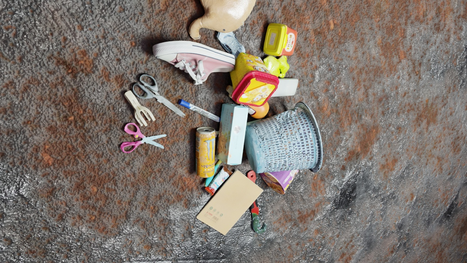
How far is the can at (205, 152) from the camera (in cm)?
100.4
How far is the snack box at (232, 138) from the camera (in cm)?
99.4
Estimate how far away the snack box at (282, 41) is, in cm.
100.7
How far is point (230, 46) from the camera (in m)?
0.938
